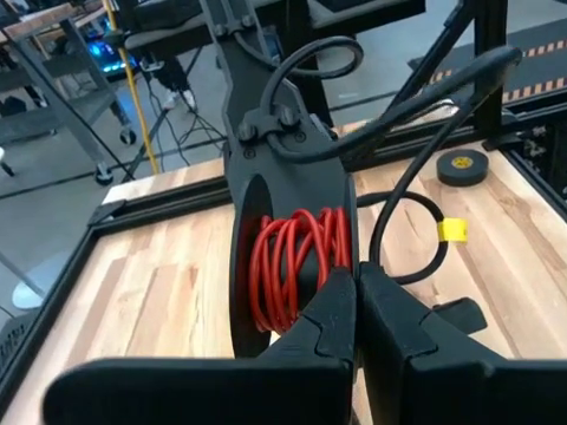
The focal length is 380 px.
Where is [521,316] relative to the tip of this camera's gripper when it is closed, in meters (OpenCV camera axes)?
(0.233, 0.092, 0.274)

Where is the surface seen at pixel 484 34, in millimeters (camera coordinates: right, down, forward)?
(296, -262, 534)

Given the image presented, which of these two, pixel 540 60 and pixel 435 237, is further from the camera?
pixel 540 60

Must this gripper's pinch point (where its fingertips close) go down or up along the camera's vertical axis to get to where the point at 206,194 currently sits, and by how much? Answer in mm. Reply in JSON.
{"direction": "up", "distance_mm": 55}

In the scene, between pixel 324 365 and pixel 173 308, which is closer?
pixel 324 365

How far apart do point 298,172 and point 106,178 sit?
288.9cm

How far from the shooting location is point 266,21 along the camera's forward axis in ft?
3.015

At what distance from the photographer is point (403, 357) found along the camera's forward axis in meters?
0.061

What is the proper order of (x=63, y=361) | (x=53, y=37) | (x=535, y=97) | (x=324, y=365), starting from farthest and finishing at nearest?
1. (x=53, y=37)
2. (x=535, y=97)
3. (x=63, y=361)
4. (x=324, y=365)

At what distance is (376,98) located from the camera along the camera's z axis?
8.380ft

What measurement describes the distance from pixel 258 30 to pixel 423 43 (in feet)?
10.613

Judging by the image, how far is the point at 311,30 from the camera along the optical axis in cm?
94.2

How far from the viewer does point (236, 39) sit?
31.3 centimetres

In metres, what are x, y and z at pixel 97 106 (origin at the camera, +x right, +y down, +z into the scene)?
(-1.388, -0.794, 3.022)

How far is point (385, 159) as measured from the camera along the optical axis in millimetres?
664

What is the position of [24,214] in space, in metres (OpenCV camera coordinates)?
(-1.749, 0.013, 2.765)

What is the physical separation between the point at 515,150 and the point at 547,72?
2.059m

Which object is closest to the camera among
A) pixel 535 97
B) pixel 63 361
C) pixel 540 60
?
pixel 63 361

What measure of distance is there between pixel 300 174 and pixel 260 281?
0.089 m

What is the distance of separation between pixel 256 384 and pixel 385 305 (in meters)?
0.048

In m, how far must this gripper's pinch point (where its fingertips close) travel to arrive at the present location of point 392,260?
0.413

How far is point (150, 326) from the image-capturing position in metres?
0.542

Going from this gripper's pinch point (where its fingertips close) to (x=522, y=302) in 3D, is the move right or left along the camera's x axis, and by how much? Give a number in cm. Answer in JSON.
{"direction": "right", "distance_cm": 24.1}

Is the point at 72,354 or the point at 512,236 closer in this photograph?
the point at 512,236

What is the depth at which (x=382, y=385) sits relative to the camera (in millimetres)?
76

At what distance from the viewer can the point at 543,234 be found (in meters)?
0.452

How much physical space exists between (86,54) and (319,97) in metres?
2.609
